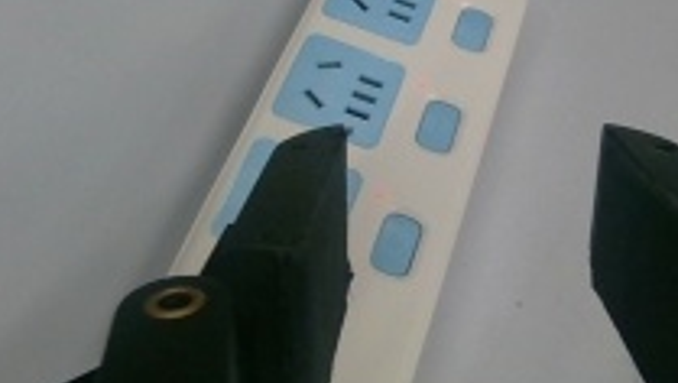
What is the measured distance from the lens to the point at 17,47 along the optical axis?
253 millimetres

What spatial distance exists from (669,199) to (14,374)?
19.0 centimetres

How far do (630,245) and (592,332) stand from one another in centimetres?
15.1

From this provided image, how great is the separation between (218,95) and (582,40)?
0.477ft

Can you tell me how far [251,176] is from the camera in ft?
0.676

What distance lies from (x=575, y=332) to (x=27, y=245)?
173mm

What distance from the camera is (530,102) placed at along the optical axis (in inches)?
10.26

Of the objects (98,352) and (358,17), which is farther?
(358,17)

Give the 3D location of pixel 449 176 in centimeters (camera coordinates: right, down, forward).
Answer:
(3.4, -0.5, 21.2)

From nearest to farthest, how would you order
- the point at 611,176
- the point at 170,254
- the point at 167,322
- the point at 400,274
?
the point at 167,322
the point at 611,176
the point at 400,274
the point at 170,254

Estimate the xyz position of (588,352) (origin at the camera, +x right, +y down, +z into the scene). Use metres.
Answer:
(0.080, 0.051, 0.222)

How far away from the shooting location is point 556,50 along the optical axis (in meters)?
0.272

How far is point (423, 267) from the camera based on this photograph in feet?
0.657

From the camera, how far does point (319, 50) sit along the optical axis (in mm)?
227

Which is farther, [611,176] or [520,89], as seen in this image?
[520,89]

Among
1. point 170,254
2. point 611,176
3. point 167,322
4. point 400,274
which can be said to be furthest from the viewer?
point 170,254

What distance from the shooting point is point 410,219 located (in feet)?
0.674

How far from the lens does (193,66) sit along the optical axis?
25.6 cm

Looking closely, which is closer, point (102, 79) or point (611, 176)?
point (611, 176)

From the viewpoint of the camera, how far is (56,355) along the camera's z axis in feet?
0.696

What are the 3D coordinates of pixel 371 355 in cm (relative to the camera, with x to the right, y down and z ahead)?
(0.9, 4.3, 18.9)

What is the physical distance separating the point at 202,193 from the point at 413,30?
0.288 feet

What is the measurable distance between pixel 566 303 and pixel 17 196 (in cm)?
17.8
